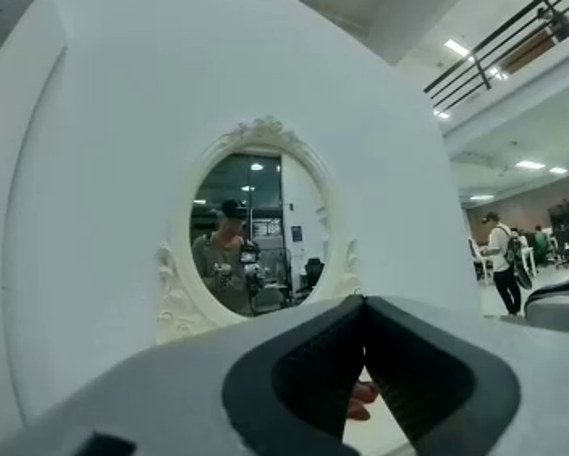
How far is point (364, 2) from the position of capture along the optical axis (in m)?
3.271

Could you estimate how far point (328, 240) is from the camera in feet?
2.708

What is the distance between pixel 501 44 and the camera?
167.4 cm

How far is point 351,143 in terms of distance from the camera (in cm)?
94.1

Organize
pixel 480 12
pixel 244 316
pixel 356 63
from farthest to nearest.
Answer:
pixel 480 12
pixel 356 63
pixel 244 316

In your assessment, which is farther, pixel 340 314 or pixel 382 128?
pixel 382 128

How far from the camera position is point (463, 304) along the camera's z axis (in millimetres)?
962

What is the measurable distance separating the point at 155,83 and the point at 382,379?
39.19 inches

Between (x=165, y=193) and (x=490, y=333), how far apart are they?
79.6cm

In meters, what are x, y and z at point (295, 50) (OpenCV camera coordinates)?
(0.003, -0.809, 0.961)

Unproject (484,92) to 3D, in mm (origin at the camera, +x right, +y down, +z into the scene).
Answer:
(2418, -1650, 2026)

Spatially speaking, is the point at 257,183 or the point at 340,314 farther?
the point at 257,183

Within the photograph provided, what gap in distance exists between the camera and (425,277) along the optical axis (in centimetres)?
92.9

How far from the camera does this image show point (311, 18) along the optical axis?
1.045 meters

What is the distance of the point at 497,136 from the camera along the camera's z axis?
2419 millimetres

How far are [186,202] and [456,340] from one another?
76.8 cm

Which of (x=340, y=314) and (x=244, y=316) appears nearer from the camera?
(x=340, y=314)

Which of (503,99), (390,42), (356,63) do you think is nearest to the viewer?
(356,63)

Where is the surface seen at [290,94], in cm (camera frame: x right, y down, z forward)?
(-0.1, -53.0, 90.0)

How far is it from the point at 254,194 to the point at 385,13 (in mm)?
5132

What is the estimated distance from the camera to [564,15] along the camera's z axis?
82.3 centimetres

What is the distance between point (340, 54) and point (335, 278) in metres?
1.105

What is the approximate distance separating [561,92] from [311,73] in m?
2.806
